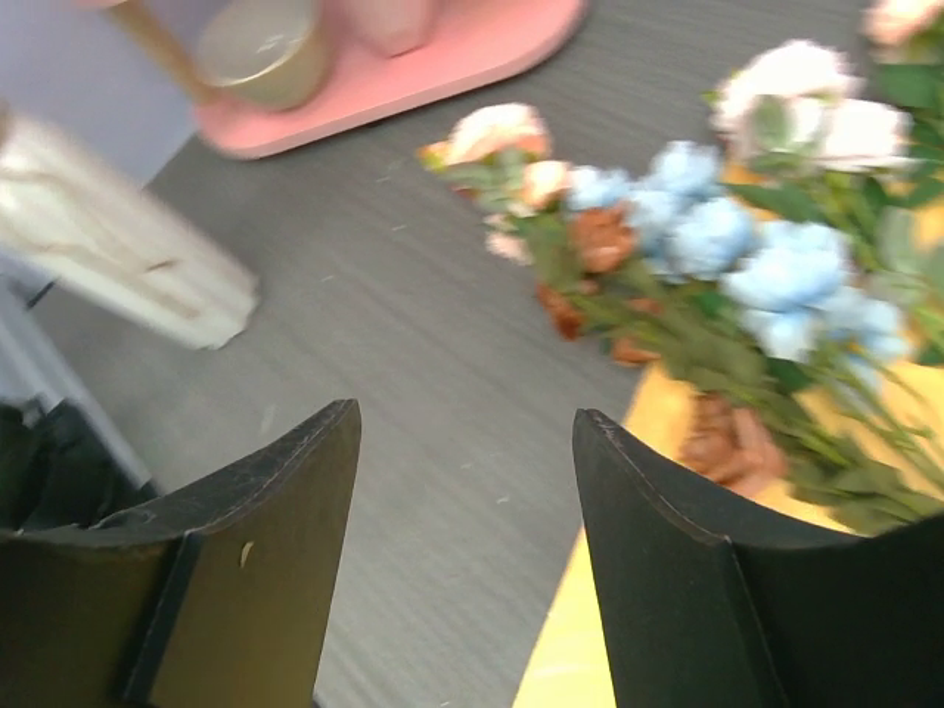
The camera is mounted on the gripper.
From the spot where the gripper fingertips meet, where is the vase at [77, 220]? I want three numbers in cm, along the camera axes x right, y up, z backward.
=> (-23.4, 9.7, -19.2)
